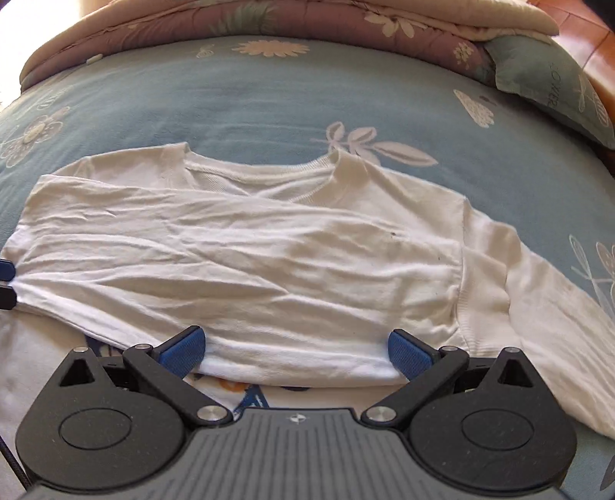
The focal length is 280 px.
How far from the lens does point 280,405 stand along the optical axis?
0.424 feet

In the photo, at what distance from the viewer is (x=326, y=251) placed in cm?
17.1

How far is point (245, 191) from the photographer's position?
21.2 centimetres

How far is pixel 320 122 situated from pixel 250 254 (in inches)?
7.41

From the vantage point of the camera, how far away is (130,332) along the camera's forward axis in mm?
145

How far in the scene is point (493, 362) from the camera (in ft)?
0.238

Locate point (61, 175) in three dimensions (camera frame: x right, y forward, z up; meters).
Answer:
(-0.249, 0.214, 0.094)

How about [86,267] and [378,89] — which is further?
[378,89]

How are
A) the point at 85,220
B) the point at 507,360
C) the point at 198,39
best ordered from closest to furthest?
1. the point at 507,360
2. the point at 85,220
3. the point at 198,39

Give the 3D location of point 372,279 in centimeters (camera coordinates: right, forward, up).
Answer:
(4.3, 16.2, -0.9)

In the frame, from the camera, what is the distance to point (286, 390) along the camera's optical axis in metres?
0.134

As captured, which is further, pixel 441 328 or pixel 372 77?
pixel 372 77

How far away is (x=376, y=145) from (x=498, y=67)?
523mm

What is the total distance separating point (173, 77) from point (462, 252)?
0.466 m

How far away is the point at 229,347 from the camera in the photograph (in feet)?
0.448

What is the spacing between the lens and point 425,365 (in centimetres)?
9.3

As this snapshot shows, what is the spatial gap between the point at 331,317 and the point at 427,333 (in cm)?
5.4
